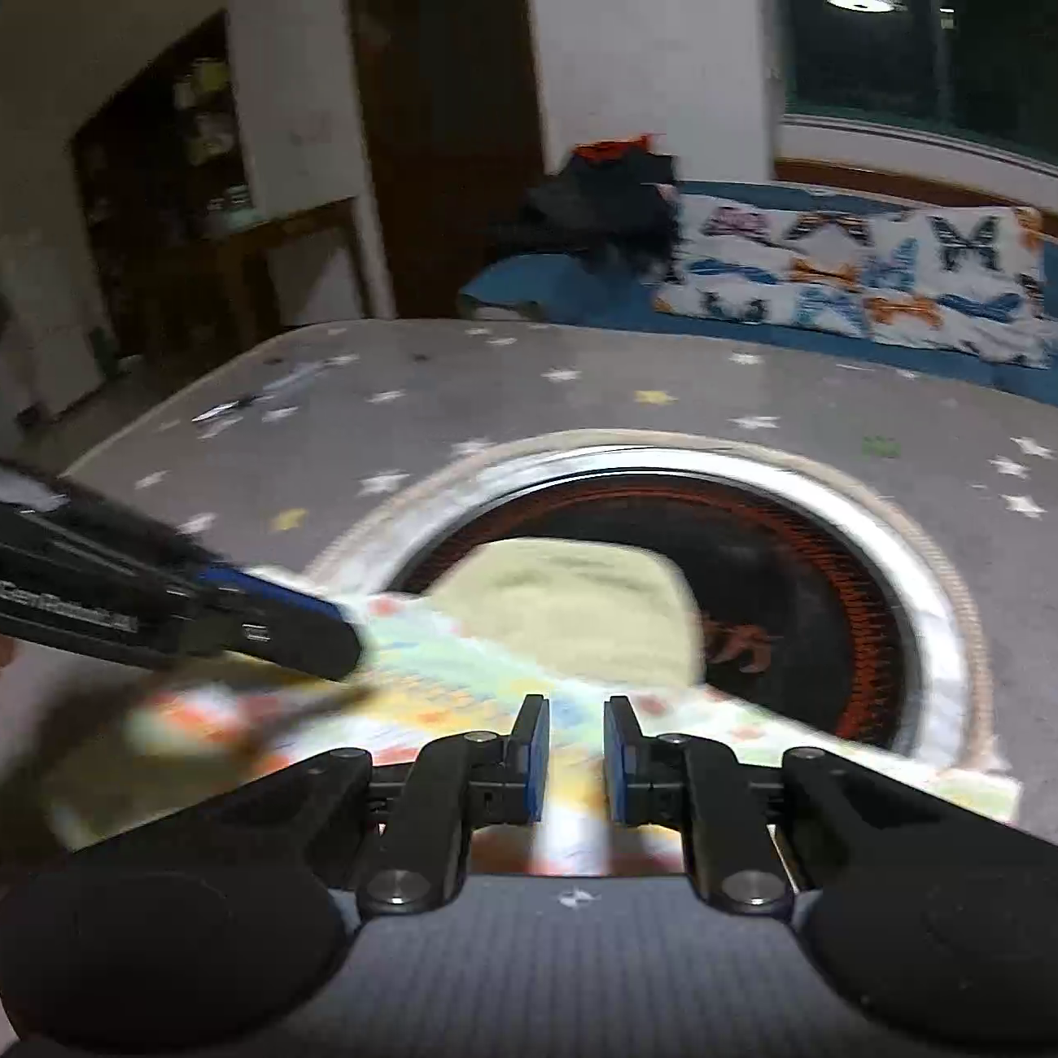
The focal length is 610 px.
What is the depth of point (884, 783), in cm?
7.5
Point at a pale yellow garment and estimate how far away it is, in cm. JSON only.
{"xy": [591, 611], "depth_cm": 24.4}
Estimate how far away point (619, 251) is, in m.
1.561
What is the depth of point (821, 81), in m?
1.738
